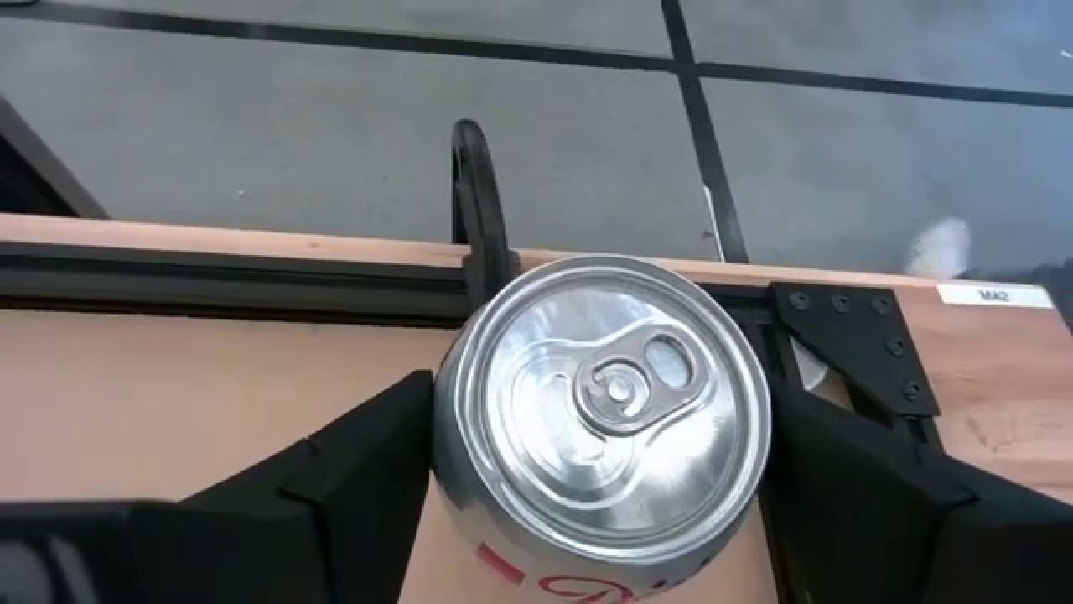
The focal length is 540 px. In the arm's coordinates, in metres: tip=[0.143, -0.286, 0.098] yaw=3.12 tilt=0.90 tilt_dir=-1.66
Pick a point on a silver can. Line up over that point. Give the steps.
Silver can: at (601, 442)
Going straight down, the gripper lands at: (593, 400)
Error right in the image: about -0.002 m
Error up in the image: about -0.013 m
Image right, in the arm's axes = (cos(yaw), sin(yaw)) = (cos(3.12), sin(3.12)) = (-1.000, 0.022)
Image up, in the arm's axes = (-sin(yaw), cos(yaw)) = (-0.022, -1.000)
Move = error right * image right + error up * image up = -0.002 * (-1.000, 0.022) + (-0.013) * (-0.022, -1.000) = (0.002, 0.013) m
Target = tip + move = (0.143, -0.286) + (0.002, 0.013) = (0.145, -0.273) m
Distance to move = sqrt(0.002^2 + 0.013^2) = 0.013 m
Lined up to begin with (within 0.02 m)? 0.013 < 0.02, so yes
